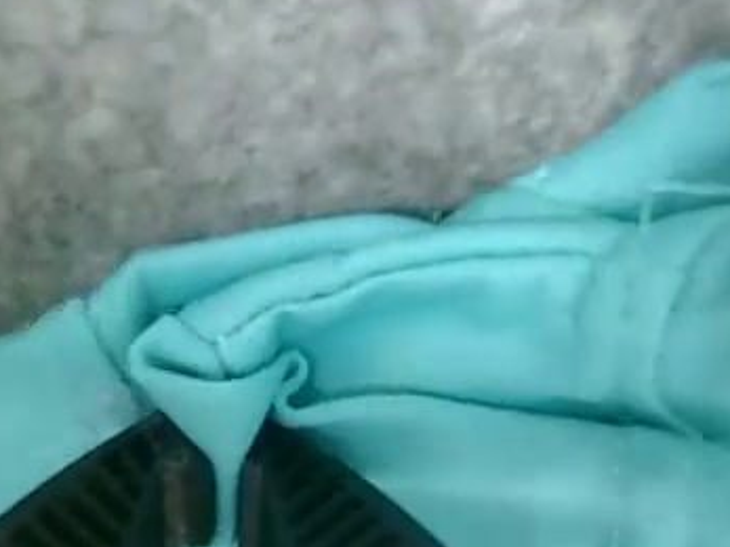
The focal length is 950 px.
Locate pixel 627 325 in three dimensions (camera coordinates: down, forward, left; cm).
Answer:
(0.7, 13.0, -3.4)

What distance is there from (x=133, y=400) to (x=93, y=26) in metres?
0.050

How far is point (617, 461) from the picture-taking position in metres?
0.142

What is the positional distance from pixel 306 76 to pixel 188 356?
0.039 meters

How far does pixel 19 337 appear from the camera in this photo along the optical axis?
0.127 meters

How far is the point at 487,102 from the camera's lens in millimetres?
125

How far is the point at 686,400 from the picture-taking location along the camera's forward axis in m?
0.135

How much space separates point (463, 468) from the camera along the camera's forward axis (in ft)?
0.459

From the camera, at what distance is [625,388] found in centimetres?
13.4

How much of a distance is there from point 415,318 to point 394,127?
0.025 metres

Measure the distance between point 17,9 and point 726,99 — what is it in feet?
0.284

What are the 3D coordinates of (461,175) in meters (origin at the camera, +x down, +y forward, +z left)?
(-0.013, 0.126, -0.012)

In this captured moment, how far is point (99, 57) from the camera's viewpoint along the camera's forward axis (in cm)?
11.6

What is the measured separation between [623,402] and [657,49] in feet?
0.155

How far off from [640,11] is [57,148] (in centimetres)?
7.5

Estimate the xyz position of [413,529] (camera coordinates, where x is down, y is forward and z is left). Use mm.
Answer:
(28, 106, -5)

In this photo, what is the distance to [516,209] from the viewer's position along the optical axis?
12.4 cm

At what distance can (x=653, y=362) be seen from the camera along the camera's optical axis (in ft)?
0.436
